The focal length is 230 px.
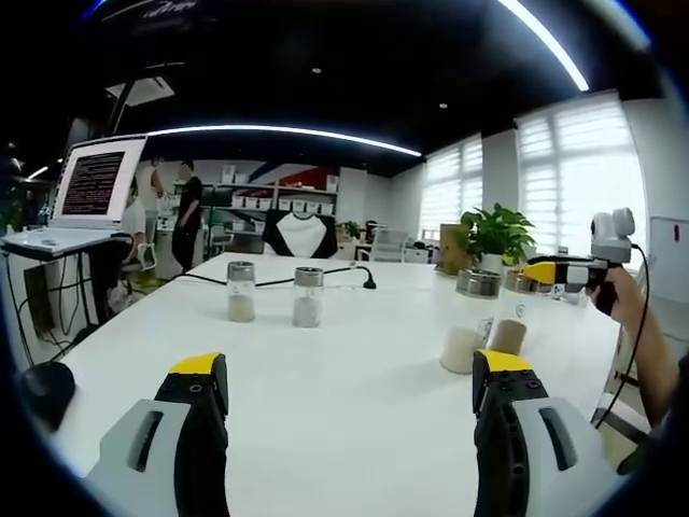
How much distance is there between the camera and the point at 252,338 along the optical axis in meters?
0.264

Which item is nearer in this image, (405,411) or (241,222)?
(405,411)

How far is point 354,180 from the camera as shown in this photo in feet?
16.447

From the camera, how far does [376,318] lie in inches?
15.72

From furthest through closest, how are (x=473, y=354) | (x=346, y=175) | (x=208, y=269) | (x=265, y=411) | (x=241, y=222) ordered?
(x=346, y=175), (x=241, y=222), (x=208, y=269), (x=473, y=354), (x=265, y=411)

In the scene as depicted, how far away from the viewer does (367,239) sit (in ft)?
10.586

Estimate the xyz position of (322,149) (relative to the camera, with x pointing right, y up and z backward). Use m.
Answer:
(-0.676, 2.419, -4.679)

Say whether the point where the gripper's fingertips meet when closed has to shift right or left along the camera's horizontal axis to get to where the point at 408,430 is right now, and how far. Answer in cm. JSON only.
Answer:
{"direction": "right", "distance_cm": 4.7}

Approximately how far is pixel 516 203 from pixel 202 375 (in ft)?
9.503

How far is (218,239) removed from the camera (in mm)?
3409

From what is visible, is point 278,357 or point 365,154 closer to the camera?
point 278,357

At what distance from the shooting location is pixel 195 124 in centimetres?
283.0

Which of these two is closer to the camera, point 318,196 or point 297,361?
point 297,361

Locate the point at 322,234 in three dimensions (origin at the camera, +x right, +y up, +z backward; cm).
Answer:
(-18.5, 13.7, -138.5)

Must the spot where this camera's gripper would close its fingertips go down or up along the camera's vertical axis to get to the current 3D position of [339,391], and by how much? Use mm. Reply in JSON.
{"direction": "down", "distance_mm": 77}

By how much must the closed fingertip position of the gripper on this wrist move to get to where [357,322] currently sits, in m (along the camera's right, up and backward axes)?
(0.012, -0.060, -0.246)

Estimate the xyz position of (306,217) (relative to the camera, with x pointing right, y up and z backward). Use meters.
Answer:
(-0.287, 0.246, -1.376)

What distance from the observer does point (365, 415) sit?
157 mm

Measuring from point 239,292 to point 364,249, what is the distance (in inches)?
109.10

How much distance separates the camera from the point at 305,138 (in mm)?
4137

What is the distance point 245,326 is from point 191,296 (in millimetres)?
182

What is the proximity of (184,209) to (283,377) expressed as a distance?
275.6cm

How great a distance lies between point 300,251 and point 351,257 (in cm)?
169.9

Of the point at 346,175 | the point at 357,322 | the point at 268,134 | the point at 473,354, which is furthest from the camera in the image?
the point at 346,175

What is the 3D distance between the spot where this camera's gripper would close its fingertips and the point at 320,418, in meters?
0.087

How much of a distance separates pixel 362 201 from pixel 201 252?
354.6cm

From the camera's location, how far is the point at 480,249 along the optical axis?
0.881 m
